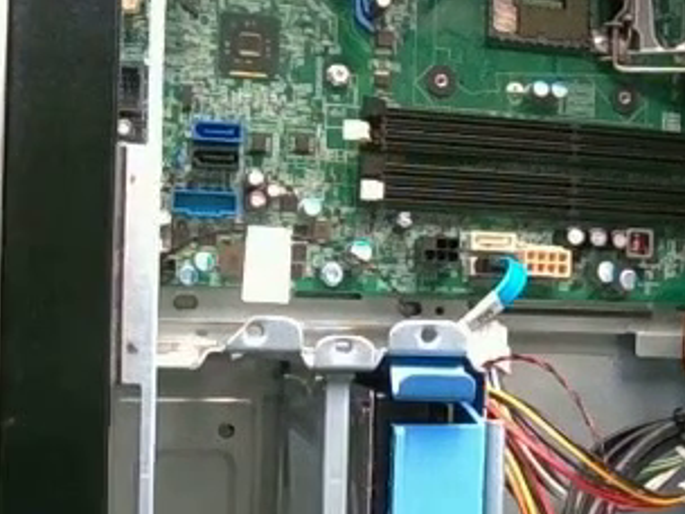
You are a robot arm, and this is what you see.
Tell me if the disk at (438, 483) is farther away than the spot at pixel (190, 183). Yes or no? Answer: No.
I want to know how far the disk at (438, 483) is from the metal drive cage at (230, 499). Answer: 161 mm.
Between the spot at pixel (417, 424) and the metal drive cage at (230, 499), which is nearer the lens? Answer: The spot at pixel (417, 424).
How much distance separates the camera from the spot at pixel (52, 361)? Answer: 155 mm.
